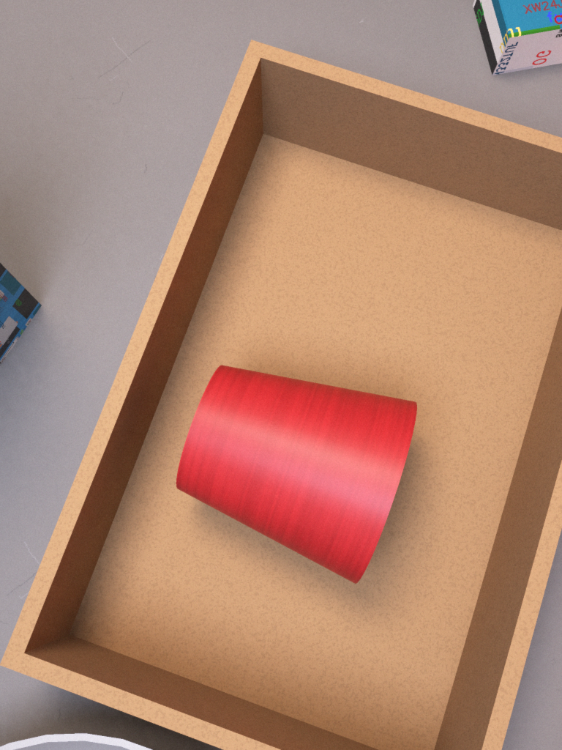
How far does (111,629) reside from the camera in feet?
1.300

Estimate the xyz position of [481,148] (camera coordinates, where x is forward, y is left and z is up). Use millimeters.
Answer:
(392, -97, 110)

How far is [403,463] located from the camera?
12.93 inches

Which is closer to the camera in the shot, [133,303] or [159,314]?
[159,314]

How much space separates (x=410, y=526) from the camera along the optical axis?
16.04 inches

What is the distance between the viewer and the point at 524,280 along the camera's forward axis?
435 millimetres

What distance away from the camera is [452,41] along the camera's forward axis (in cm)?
46.9

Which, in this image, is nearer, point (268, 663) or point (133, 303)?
point (268, 663)

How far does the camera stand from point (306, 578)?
0.402 metres

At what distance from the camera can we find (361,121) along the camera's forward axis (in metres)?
0.405

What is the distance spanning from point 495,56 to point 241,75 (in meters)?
0.161

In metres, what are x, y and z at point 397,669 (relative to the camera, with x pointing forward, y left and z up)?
(0.393, -0.057, -0.144)

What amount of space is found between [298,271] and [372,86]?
0.339 feet

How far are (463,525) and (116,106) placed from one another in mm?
300

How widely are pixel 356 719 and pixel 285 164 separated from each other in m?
0.292

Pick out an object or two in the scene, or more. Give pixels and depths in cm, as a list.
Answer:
- cup (299,462): 33.4 cm

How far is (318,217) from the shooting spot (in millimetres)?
442
